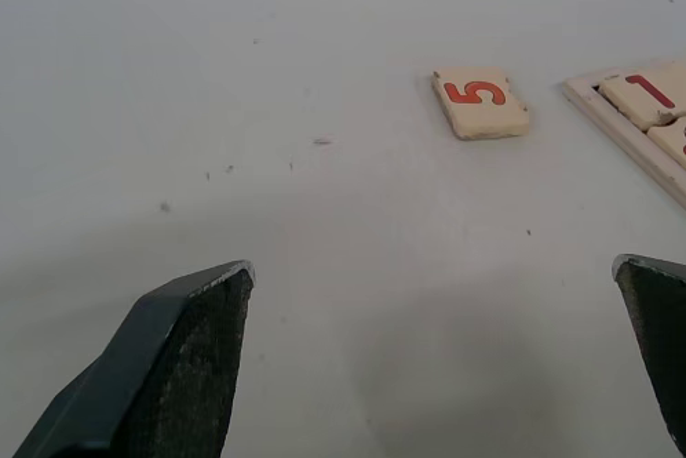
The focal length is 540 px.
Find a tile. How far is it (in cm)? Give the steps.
Location: (480, 104)
Edge pixels: (442, 105), (518, 100)
Apparent size = √((518 − 442)² + (105 − 100)²) = 76 px
Real size ≈ 2.8 cm
Depth = focal length × real size / apparent size = 540 × 2.8 / 76 = 19.9 cm
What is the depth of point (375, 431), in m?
0.115
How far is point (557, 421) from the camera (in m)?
0.120
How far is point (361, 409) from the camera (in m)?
0.118
